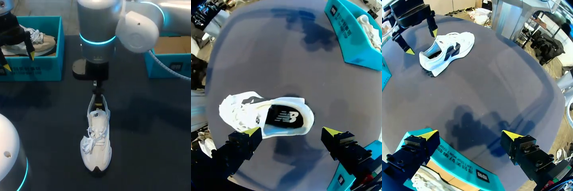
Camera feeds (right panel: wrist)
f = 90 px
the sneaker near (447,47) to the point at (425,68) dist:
4.5 in
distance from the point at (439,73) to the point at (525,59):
18.0 in
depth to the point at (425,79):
13.1 in
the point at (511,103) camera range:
13.5 in
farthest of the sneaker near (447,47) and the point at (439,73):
the point at (439,73)
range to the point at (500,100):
13.4 in
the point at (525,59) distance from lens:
16.4 in
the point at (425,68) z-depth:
10.9 in
